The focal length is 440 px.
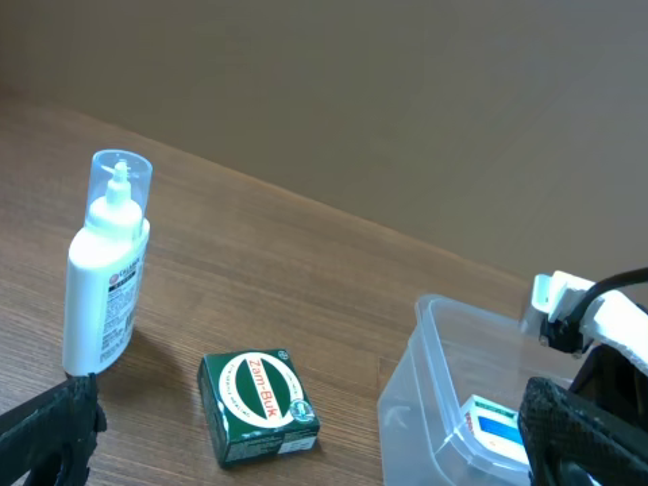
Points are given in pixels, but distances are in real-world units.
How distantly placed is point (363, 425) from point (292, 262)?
199 mm

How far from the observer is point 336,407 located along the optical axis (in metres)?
0.322

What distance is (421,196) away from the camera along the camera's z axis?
0.614 m

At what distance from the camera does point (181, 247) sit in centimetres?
42.0

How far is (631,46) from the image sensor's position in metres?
0.507

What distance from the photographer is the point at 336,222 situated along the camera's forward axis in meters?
0.598

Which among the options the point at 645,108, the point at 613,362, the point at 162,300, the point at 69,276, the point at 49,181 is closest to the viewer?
the point at 69,276

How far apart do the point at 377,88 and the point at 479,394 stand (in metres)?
0.377

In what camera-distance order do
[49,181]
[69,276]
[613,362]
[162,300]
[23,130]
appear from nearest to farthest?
[69,276], [613,362], [162,300], [49,181], [23,130]

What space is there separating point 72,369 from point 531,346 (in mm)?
312

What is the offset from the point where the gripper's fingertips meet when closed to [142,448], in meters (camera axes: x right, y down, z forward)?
(-0.099, 0.083, 0.148)

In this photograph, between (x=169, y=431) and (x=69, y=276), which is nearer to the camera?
(x=69, y=276)

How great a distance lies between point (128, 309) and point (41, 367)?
2.50 inches

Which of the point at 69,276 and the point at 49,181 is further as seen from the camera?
the point at 49,181

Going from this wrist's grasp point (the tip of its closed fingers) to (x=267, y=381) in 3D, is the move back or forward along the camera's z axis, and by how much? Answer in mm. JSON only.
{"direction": "forward", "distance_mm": 188}

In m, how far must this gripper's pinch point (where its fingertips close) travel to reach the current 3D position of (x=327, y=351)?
0.281

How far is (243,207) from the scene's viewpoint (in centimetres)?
53.5

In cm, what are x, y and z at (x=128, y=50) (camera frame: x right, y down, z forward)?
(-25.1, -24.8, 55.5)

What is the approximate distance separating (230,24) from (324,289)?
1.132ft

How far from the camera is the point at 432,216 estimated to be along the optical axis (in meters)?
0.627

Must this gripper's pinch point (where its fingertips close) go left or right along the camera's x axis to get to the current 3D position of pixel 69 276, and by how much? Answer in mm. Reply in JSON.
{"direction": "left", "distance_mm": 131}

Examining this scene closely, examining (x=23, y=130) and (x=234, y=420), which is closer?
(x=234, y=420)

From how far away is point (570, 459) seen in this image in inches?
3.15

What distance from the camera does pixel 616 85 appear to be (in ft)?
1.727

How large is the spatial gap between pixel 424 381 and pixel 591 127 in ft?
1.532

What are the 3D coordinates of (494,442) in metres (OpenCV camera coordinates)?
(0.120, 0.140, 0.308)

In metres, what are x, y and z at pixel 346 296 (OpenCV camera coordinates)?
(0.023, 0.055, 0.451)
